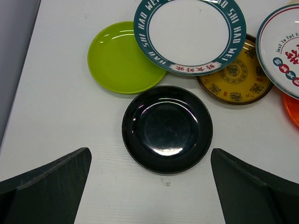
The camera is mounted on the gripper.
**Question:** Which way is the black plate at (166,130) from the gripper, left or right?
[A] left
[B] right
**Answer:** B

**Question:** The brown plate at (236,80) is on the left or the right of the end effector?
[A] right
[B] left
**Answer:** A

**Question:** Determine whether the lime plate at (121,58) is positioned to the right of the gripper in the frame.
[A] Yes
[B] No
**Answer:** B

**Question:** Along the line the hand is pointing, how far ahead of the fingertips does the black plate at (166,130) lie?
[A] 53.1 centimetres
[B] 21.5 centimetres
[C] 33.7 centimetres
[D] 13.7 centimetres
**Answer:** D

